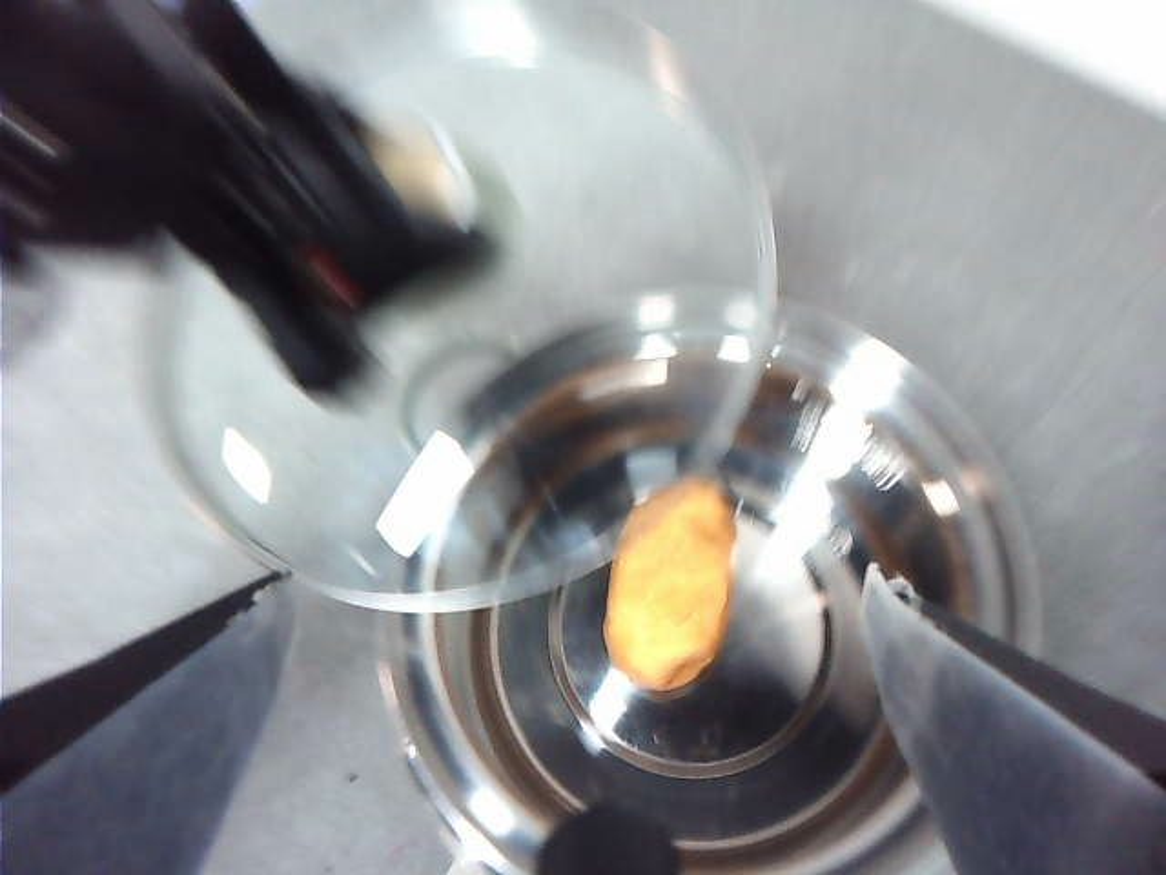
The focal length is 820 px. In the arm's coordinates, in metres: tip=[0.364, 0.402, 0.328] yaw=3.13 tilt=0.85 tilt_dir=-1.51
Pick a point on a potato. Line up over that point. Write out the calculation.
Potato: at (673, 580)
Going straight down, the gripper lands at: (634, 758)
Gap right in the picture ≈ 0.017 m
Gap up in the picture ≈ 0.061 m
Picture right, in the arm's axes = (cos(yaw), sin(yaw)) = (cos(3.13), sin(3.13)) = (-1.000, 0.012)
Picture up, in the arm's axes = (-sin(yaw), cos(yaw)) = (-0.012, -1.000)
Move = gap right × picture right + gap up × picture up = 0.017 × (-1.000, 0.012) + 0.061 × (-0.012, -1.000) = (-0.018, -0.061) m
New position = tip + move = (0.364, 0.402) + (-0.018, -0.061) = (0.346, 0.341) m
Length of the move = √((-0.018)² + (-0.061)²) = 0.064 m
Lined up before the move (within 0.02 m)? 0.064 ≥ 0.02, so no
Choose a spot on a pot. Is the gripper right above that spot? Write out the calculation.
Pot: at (957, 520)
Going straight down, the gripper lands at: (634, 758)
Gap right in the picture ≈ 0.124 m
Gap up in the picture ≈ 0.077 m
Picture right, in the arm's axes = (cos(yaw), sin(yaw)) = (cos(3.13), sin(3.13)) = (-1.000, 0.012)
Picture up, in the arm's axes = (-sin(yaw), cos(yaw)) = (-0.012, -1.000)
Move = gap right × picture right + gap up × picture up = 0.124 × (-1.000, 0.012) + 0.077 × (-0.012, -1.000) = (-0.125, -0.076) m
New position = tip + move = (0.364, 0.402) + (-0.125, -0.076) = (0.239, 0.326) m
Length of the move = √((-0.125)² + (-0.076)²) = 0.146 m
Lined up (within 0.02 m)? 0.146 ≥ 0.02, so no
